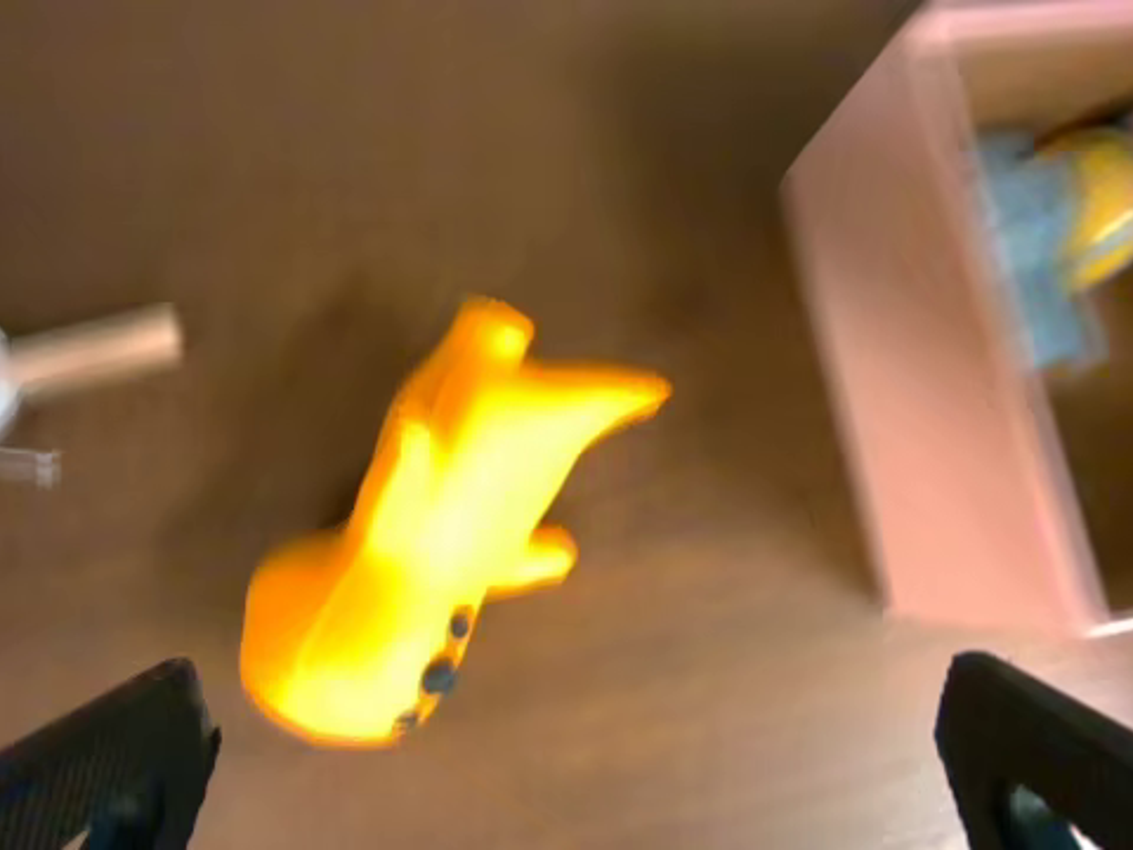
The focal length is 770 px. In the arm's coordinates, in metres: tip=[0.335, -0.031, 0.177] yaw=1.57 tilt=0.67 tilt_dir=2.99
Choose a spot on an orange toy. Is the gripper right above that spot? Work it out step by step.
Orange toy: at (369, 593)
Spot straight below the gripper: (519, 624)
Gap right in the image ≈ -0.045 m
Gap up in the image ≈ 0.011 m
Image right, in the arm's axes = (cos(yaw), sin(yaw)) = (cos(1.57), sin(1.57)) = (0.001, 1.000)
Image up, in the arm's axes = (-sin(yaw), cos(yaw)) = (-1.000, 0.001)
Move = gap right × image right + gap up × image up = -0.045 × (0.001, 1.000) + 0.011 × (-1.000, 0.001) = (-0.011, -0.045) m
Goal = tip + move = (0.335, -0.031) + (-0.011, -0.045) = (0.324, -0.076) m
Distance to move = √((-0.011)² + (-0.045)²) = 0.046 m
Lined up (within 0.02 m)? 0.046 ≥ 0.02, so no
